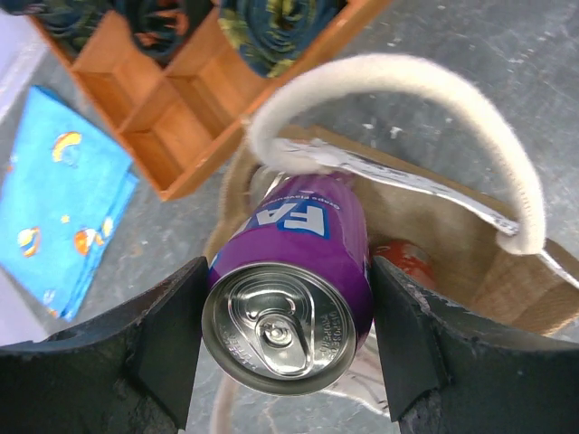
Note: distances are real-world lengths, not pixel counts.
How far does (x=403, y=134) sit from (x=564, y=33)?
0.138 meters

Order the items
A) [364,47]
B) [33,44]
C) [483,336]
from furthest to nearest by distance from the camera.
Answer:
[33,44], [364,47], [483,336]

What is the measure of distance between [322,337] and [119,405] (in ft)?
0.219

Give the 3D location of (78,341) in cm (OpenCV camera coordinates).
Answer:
(-4.1, 2.4, 6.6)

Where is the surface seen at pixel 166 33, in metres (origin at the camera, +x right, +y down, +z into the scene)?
(-0.118, -0.168, 0.322)

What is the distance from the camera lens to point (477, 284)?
324mm

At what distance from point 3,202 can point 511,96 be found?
25.61 inches

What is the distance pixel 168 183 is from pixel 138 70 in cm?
13.6

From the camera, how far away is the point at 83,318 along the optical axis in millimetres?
521

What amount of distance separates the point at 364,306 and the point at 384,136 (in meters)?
0.242

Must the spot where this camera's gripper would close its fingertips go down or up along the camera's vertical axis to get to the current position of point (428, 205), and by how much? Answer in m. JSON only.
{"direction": "up", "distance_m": 0.029}

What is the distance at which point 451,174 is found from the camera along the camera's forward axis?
0.317 m

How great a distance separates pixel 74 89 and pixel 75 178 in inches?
4.37

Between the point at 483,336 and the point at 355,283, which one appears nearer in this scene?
the point at 483,336

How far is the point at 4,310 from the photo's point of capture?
1.927ft

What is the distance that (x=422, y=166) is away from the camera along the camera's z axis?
323 millimetres

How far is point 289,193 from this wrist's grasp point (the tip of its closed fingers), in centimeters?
3.2

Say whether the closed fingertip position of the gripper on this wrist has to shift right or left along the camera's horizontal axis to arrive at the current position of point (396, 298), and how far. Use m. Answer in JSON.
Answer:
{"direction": "right", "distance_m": 0.032}

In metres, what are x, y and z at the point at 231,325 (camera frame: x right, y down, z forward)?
(-0.022, 0.038, 0.122)

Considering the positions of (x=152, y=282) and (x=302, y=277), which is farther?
(x=152, y=282)

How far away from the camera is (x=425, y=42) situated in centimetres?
30.1

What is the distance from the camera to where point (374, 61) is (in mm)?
98

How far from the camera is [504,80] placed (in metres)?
0.288

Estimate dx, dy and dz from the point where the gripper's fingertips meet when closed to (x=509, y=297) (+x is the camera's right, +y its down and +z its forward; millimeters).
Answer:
(145, 34, 83)

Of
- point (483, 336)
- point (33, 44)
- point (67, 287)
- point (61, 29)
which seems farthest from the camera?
point (67, 287)

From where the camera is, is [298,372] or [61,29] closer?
[298,372]

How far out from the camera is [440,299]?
95mm
